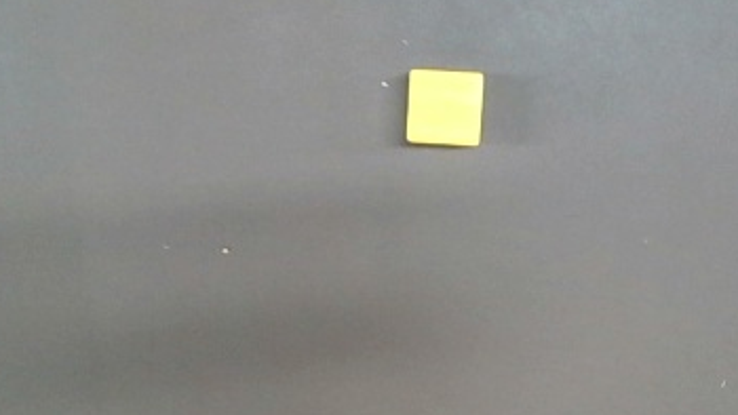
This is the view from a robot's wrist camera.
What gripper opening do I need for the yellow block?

Somewhere near 2.0 inches.

